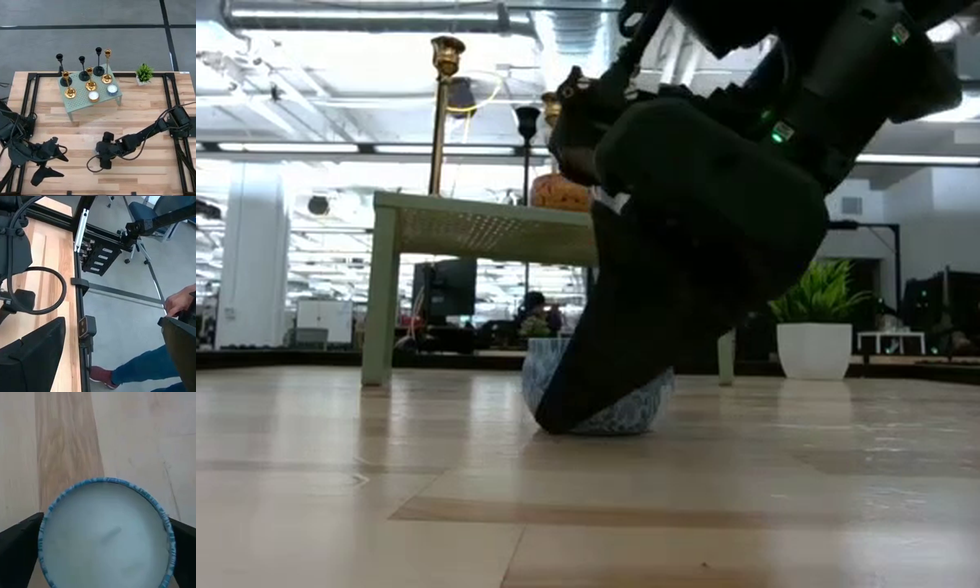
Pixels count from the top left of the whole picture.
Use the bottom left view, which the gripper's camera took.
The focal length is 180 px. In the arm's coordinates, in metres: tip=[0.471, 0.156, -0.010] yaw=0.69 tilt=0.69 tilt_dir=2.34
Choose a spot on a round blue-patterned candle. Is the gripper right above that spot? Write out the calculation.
Round blue-patterned candle: at (105, 539)
Going straight down, the gripper lands at: (100, 520)
Offset right in the image ≈ 0.002 m
Offset up in the image ≈ -0.013 m
Image right, in the arm's axes = (cos(yaw), sin(yaw)) = (cos(0.69), sin(0.69)) = (0.771, 0.637)
Image up, in the arm's axes = (-sin(yaw), cos(yaw)) = (-0.637, 0.771)
Move = offset right × image right + offset up × image up = 0.002 × (0.771, 0.637) + (-0.013) × (-0.637, 0.771) = (0.010, -0.009) m
Target = tip + move = (0.471, 0.156) + (0.010, -0.009) = (0.481, 0.147) m
Length of the move = √(0.010² + (-0.009)²) = 0.013 m
Lined up (within 0.02 m)? 0.013 < 0.02, so yes
